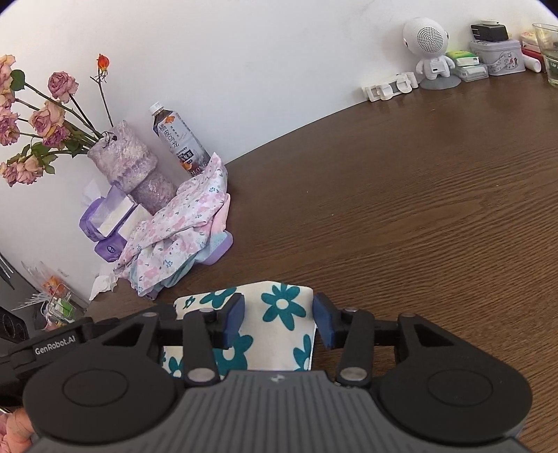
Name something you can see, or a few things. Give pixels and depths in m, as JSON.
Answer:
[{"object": "brown wooden table", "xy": [419, 209], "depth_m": 0.211}, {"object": "tea bottle", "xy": [178, 139], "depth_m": 0.494}]

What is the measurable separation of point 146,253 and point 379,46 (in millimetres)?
549

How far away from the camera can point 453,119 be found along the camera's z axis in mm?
269

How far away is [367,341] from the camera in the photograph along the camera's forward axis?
72 mm

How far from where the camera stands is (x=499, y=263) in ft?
0.45

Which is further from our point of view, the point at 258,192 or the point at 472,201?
the point at 258,192

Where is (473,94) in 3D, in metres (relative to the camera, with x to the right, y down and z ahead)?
(0.309, -0.225, 0.280)

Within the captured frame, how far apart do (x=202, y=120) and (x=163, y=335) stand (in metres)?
0.54

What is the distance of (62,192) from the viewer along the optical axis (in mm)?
746

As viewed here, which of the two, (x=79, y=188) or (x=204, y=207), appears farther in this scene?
(x=79, y=188)

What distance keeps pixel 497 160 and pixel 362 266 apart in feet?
0.61

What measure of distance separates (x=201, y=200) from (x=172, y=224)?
57 millimetres

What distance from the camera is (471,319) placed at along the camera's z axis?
12.7cm

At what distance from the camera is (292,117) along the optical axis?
49.8 cm

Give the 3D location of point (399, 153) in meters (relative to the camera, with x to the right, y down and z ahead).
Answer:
(0.145, -0.100, 0.280)

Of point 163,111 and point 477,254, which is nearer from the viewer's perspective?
point 477,254

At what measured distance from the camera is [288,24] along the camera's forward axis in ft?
1.19

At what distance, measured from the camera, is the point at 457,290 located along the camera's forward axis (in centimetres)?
14.6
